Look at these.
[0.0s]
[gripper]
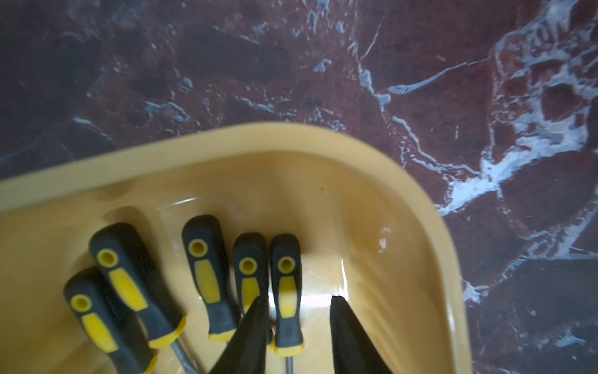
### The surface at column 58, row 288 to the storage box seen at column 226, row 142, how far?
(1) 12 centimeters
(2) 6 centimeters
1

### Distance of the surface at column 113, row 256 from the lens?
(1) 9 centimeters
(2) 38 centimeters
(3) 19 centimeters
1

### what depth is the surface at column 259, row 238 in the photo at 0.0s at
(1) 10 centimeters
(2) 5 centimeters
1

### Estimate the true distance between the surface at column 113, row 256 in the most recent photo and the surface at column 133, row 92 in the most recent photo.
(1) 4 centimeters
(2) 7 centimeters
2

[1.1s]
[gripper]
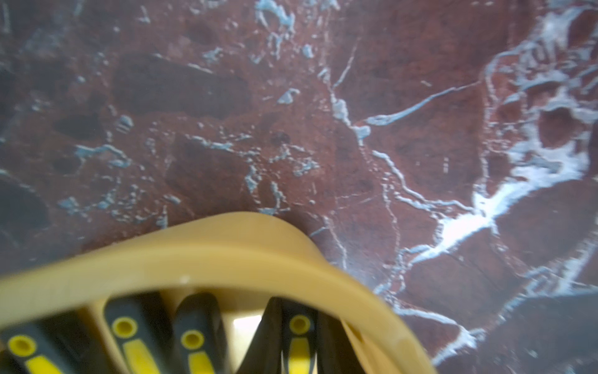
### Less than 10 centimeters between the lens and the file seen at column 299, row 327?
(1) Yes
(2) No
1

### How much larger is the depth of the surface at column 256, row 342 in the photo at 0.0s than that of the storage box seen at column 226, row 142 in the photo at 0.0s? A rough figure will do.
3 centimeters

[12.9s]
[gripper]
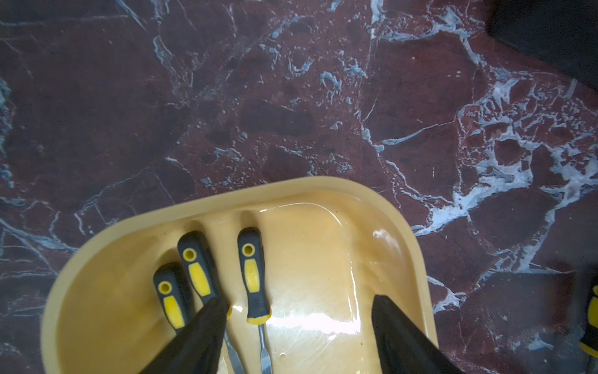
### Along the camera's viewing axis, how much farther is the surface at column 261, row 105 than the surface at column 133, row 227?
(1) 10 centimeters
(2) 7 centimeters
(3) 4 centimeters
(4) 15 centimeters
2

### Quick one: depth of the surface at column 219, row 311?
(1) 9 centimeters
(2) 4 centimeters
1

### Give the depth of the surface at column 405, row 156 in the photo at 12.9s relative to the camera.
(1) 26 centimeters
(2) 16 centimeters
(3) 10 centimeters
2

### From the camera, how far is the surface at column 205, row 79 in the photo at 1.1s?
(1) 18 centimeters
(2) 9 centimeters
2

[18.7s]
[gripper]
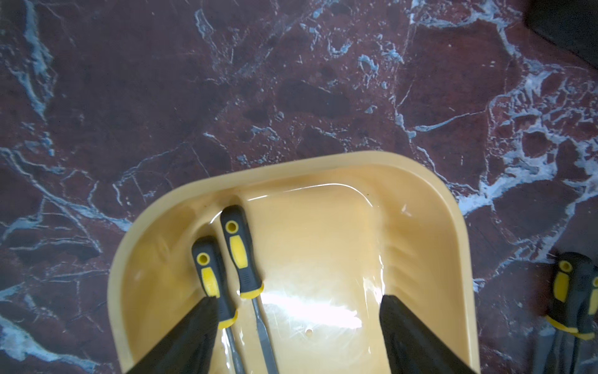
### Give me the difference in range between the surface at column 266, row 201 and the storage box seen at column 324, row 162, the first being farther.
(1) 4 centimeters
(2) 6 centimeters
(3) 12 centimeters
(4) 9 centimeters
2

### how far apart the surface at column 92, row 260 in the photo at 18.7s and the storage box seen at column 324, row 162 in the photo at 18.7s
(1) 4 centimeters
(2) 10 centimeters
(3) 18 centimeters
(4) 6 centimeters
3

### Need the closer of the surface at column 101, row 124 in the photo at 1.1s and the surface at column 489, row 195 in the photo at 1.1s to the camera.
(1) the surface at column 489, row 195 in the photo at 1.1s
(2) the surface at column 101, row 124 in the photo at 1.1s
2

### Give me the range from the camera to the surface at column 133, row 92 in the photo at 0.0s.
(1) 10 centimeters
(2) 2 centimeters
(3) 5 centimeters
1

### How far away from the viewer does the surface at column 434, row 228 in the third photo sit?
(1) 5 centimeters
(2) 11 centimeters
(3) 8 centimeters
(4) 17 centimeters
4

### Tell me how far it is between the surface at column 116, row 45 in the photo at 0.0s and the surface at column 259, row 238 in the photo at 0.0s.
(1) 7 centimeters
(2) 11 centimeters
2

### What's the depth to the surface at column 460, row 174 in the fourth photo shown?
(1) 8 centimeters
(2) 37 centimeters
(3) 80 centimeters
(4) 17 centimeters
4

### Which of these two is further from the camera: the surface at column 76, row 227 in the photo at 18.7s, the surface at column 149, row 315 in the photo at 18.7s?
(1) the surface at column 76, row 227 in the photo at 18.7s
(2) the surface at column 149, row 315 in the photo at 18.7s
1

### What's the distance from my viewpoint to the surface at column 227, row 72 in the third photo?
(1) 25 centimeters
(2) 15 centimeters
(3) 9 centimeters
2

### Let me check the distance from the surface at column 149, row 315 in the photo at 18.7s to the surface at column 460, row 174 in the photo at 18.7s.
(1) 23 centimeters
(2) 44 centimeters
1

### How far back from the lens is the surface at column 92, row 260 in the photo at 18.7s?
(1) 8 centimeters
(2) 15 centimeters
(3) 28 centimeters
2

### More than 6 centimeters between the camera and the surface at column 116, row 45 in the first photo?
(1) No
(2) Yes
2

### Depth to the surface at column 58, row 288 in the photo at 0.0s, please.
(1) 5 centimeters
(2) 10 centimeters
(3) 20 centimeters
2

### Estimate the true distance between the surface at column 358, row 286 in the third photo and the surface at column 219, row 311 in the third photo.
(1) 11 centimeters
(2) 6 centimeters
1

